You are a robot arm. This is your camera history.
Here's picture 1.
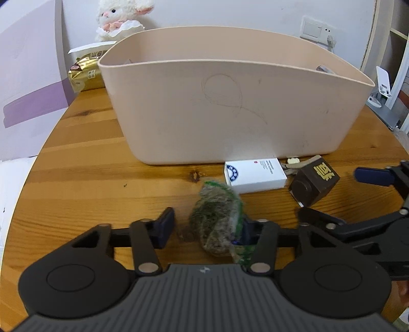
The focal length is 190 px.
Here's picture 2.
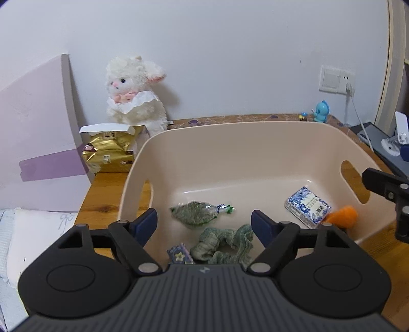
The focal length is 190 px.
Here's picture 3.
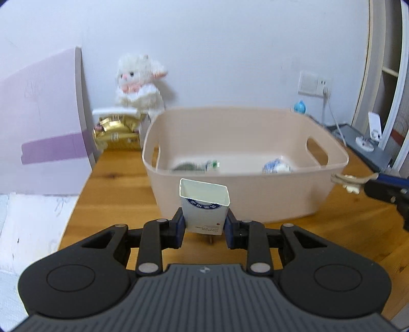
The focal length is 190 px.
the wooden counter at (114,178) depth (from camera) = 0.37 m.
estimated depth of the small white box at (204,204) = 0.12 m.
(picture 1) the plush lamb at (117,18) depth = 0.33 m.
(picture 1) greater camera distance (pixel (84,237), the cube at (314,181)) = The cube at (314,181).
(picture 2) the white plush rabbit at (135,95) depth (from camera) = 0.41 m.
